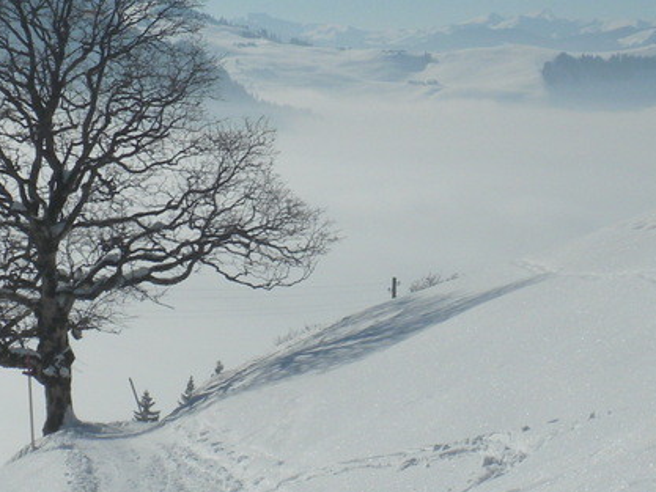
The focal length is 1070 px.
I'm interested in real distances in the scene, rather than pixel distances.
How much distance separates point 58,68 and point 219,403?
8471mm

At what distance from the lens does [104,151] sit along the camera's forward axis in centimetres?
2496

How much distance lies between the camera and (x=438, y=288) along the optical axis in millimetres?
26962

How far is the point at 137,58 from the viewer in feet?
82.3

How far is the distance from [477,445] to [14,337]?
597 inches

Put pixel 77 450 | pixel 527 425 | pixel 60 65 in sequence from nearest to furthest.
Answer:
pixel 527 425 < pixel 77 450 < pixel 60 65

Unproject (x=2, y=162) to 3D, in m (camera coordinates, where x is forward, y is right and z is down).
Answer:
(24.17, -7.45, -1.91)

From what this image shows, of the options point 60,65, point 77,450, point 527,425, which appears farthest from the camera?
point 60,65

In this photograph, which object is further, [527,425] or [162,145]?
[162,145]

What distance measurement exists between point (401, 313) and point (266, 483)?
420 inches

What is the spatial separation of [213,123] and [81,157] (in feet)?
13.9

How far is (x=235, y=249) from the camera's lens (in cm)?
2628

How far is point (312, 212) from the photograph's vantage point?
26.9m

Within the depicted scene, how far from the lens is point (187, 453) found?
18036 mm

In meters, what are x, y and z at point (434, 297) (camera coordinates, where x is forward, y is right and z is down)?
(25.21, 2.49, 1.21)

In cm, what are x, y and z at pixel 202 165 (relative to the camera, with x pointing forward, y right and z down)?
(2652, -316, -201)

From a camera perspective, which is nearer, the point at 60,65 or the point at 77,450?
the point at 77,450

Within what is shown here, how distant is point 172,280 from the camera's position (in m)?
25.9

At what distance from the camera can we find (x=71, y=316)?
87.2ft

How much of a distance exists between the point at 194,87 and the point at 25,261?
5.84 m

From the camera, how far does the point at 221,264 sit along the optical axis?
88.0 feet

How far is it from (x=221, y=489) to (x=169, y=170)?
13.4 metres
